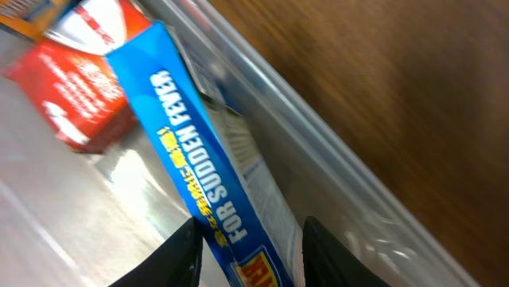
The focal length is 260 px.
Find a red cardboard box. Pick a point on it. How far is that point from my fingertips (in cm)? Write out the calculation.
Where the fingertips would meet: pixel (251, 237), depth ≈ 9.5 cm
Red cardboard box: pixel (64, 76), depth ≈ 15.1 cm
Ahead = object depth − fingertip depth = 15.1 − 9.5 = 5.6 cm
Right of the fingertips ≈ -11.0 cm
Down from the fingertips ≈ -7.4 cm
Total distance = √(ahead² + right² + down²) = √(5.6² + (-11.0)² + (-7.4)²) = 14.4 cm
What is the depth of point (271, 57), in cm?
19.2
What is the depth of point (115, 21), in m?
0.15
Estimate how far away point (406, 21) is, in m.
0.19
